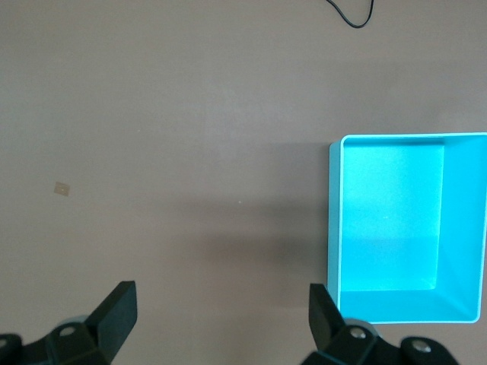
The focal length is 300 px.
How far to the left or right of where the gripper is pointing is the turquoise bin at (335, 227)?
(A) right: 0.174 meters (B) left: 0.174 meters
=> (A)
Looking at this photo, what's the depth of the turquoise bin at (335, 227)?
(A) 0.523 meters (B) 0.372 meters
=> (A)
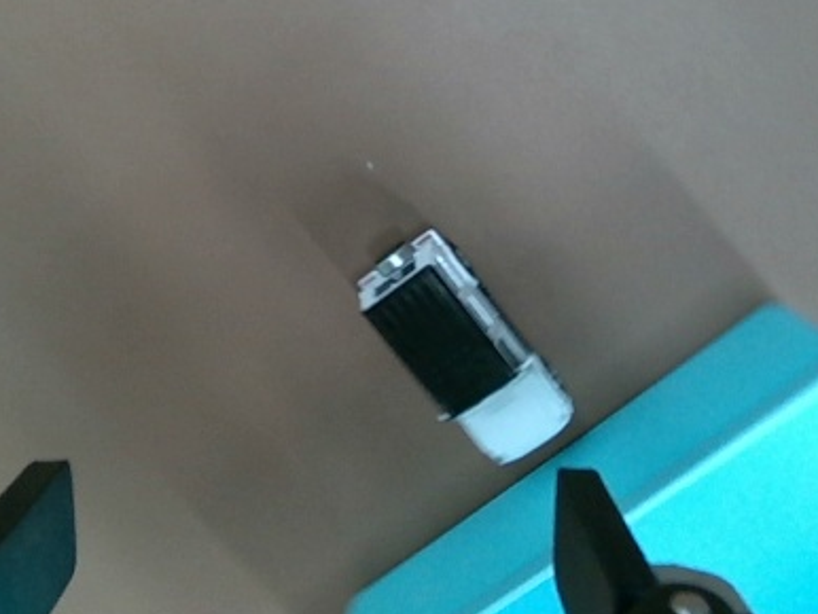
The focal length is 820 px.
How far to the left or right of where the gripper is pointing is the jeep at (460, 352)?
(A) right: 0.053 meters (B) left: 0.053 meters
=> (A)
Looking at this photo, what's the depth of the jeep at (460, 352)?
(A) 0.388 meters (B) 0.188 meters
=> (A)
